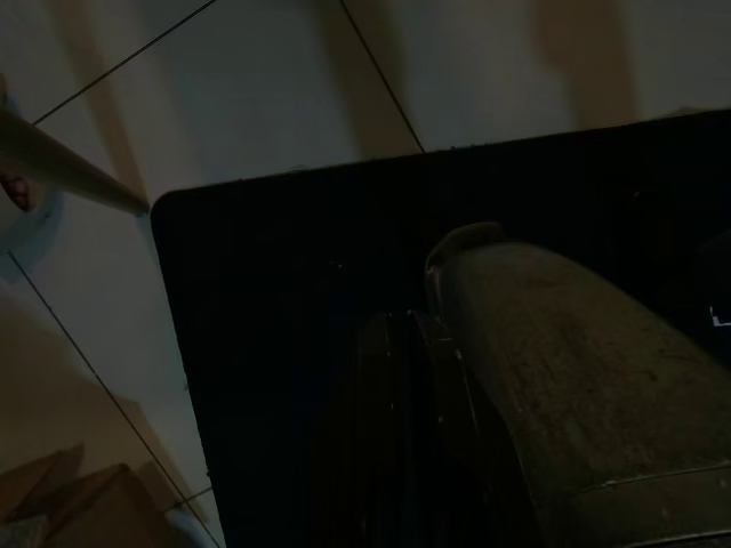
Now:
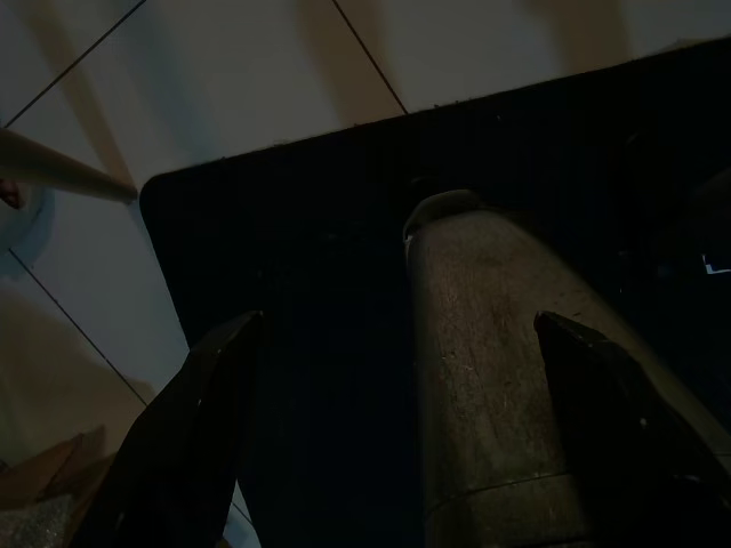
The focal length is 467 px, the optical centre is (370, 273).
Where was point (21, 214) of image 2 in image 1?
[27, 217]
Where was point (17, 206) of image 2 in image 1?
[26, 208]
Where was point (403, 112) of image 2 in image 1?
[421, 151]
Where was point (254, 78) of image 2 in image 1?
[278, 106]
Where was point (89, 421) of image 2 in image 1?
[69, 438]
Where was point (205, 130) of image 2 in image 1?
[224, 152]
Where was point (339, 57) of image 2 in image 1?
[363, 94]
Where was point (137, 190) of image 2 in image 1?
[149, 204]
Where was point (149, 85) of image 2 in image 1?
[174, 103]
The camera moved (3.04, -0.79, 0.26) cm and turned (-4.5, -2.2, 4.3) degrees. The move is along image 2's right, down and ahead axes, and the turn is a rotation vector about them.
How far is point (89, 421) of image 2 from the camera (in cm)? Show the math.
In image 1: (69, 438)
Lens distortion: small
With the camera's turn undone = (69, 438) rotated by (4.5, 2.2, -4.3) degrees = (112, 415)
Shift in x = 112 − 89 = 23 px
Pixels from centre = 112 − 370 = -258 px
Depth = (focal length × move right − pixels from centre × move ahead) / shift = (467 × 3.04 − (-258) × 0.26) / 23 = (1419.68 − (-67.08)) / 23 = 1486.76 / 23 = 64.6 cm
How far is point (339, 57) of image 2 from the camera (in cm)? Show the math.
In image 1: (363, 94)
Lens distortion: small
With the camera's turn undone = (363, 94) rotated by (4.5, 2.2, -4.3) degrees = (366, 51)
Shift in x = 366 − 339 = 27 px
Pixels from centre = 366 − 370 = -4 px
Depth = (focal length × move right − pixels from centre × move ahead) / shift = (467 × 3.04 − (-4) × 0.26) / 27 = (1419.68 − (-1.04)) / 27 = 1420.72 / 27 = 52.6 cm
